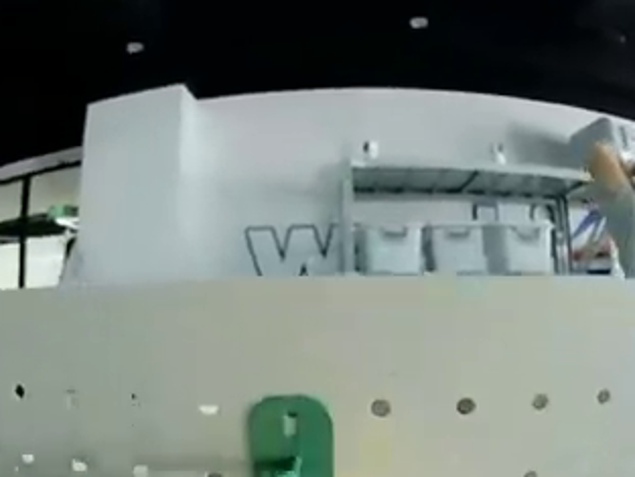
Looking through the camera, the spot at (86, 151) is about 259.1 centimetres away.
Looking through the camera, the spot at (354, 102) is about 278.9 centimetres away.
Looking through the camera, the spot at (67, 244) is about 235.0 centimetres away.
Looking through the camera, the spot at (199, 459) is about 11.7 centimetres away.
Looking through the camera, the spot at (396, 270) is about 200.5 centimetres away.
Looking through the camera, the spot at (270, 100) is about 283.0 centimetres away.
